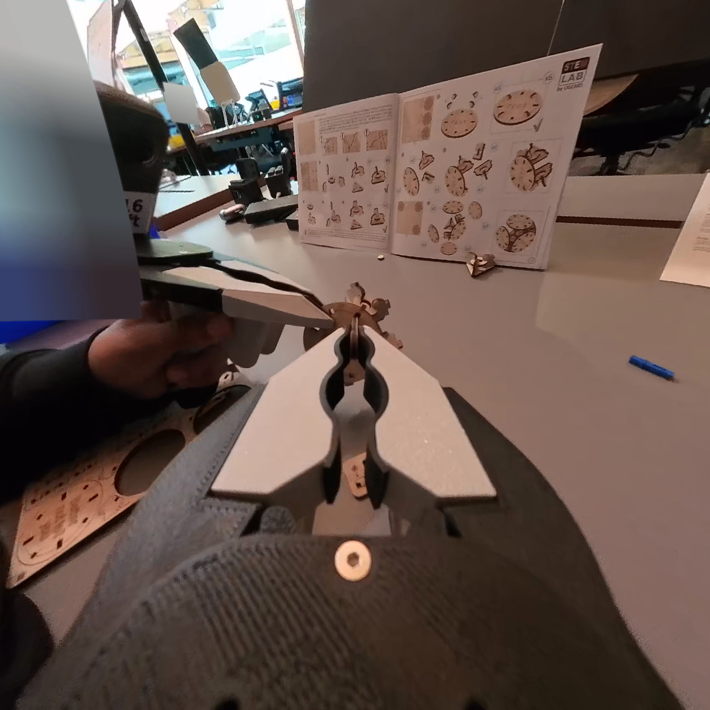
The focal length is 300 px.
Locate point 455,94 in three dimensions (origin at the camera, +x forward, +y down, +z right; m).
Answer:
(0.294, -0.257, 0.099)

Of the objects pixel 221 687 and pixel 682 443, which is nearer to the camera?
pixel 221 687

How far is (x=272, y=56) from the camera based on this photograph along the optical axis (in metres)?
4.693

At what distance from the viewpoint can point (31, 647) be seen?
0.153 metres

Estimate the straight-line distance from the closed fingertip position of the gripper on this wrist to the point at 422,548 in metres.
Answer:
0.113

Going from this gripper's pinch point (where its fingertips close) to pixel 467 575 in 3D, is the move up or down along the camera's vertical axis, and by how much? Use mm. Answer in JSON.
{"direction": "down", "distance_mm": 50}

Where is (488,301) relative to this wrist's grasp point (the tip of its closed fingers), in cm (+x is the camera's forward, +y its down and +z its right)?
(13.9, -3.8, 13.0)

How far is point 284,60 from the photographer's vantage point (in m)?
4.721

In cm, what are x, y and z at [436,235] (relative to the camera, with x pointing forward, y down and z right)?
(35.5, -14.2, 9.7)

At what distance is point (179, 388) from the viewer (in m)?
0.241

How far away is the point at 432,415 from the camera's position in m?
0.084

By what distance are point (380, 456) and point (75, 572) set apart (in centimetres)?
23.4

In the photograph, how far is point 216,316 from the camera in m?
0.186

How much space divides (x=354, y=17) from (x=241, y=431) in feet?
1.689

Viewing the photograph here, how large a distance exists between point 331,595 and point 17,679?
8.51 inches

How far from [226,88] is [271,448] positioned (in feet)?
10.274

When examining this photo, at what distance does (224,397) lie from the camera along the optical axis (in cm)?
26.8

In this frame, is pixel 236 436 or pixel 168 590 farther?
pixel 236 436

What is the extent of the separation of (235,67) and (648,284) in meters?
6.471

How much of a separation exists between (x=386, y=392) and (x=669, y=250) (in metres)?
0.375

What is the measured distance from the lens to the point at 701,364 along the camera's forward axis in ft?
0.649

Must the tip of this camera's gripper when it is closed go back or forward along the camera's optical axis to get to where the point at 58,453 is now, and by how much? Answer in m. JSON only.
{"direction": "forward", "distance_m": 0.096}

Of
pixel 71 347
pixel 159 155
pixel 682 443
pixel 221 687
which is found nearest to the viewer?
pixel 221 687

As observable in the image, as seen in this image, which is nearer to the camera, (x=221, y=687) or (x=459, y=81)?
(x=221, y=687)

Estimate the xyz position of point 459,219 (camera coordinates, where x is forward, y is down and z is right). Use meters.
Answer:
(0.334, -0.152, 0.117)

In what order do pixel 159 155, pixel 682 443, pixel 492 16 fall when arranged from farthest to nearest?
pixel 492 16 > pixel 159 155 > pixel 682 443

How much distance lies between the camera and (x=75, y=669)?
1.65 inches
